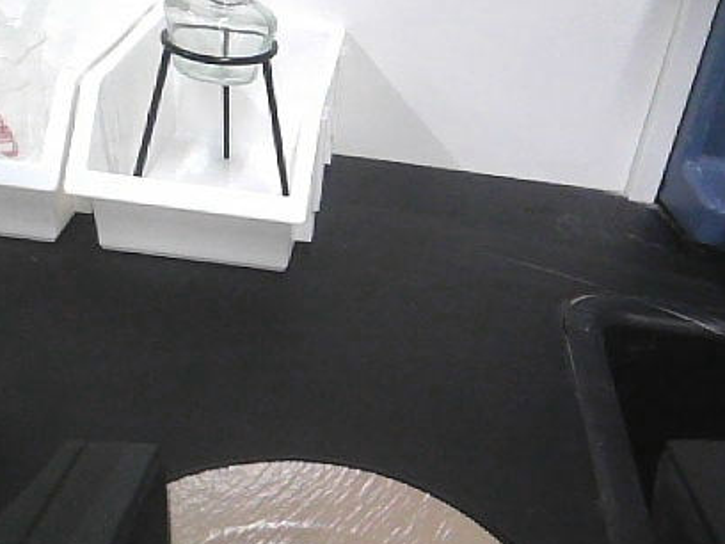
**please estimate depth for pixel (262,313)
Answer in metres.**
about 0.58 m

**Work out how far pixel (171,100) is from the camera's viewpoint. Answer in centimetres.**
about 69 cm

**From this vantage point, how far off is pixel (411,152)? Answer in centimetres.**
about 79 cm

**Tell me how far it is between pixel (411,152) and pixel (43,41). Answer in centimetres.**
about 32 cm

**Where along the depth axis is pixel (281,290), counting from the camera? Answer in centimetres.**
about 60 cm

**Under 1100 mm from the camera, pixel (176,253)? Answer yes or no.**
yes

